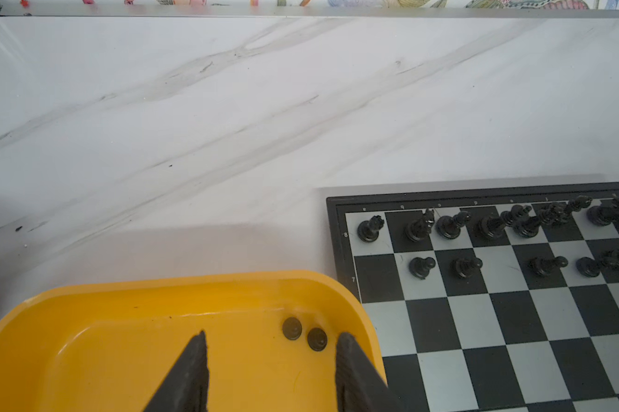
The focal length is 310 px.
If the robot turned its wrist camera as little as possible so that the yellow tray at 68,369 just slipped out of view, would it turn right or left?
Answer:
right
Assuming x increases rightward, does the board at 563,364 have a larger x-coordinate than the image's centre pixel?
Answer:
yes
